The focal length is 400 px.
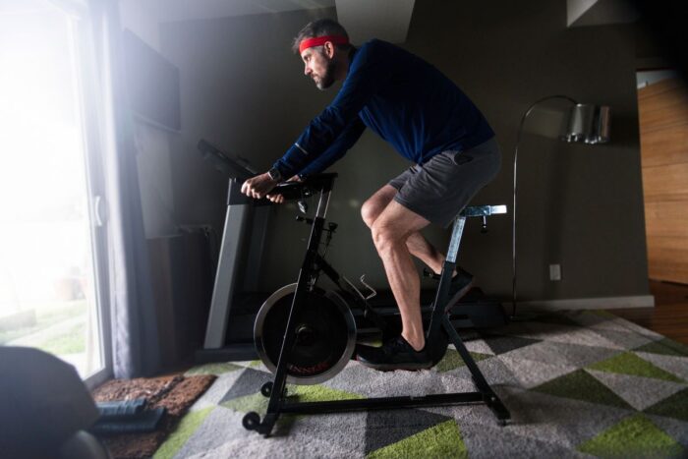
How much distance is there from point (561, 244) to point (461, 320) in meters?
1.12

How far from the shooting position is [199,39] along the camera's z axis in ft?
8.90

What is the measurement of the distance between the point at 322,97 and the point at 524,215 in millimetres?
1640

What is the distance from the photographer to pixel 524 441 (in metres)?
1.11

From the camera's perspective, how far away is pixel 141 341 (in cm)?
86

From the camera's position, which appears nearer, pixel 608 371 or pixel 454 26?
pixel 608 371

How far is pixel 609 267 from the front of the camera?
2818 mm

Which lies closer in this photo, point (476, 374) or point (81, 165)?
point (81, 165)

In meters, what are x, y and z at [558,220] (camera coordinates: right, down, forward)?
(1.52, -0.06, 2.82)

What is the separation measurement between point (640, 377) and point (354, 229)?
1749 mm

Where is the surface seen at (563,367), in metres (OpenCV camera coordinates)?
(0.96, 0.60, 1.74)

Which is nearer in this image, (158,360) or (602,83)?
(158,360)

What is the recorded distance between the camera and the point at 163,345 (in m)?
1.60

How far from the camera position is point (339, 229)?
2.79 m

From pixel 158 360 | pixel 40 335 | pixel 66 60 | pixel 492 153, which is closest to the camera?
pixel 40 335

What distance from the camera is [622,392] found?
4.58ft

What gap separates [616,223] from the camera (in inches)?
110

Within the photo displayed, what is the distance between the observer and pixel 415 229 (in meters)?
1.44

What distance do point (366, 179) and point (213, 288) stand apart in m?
1.25

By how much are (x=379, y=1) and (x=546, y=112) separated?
149cm

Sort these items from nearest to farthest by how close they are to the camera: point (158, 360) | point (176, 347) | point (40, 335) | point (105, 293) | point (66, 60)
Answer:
point (40, 335)
point (66, 60)
point (105, 293)
point (158, 360)
point (176, 347)

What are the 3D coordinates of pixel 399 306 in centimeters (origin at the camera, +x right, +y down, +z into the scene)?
(21, 29, 150)

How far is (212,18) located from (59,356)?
282 centimetres
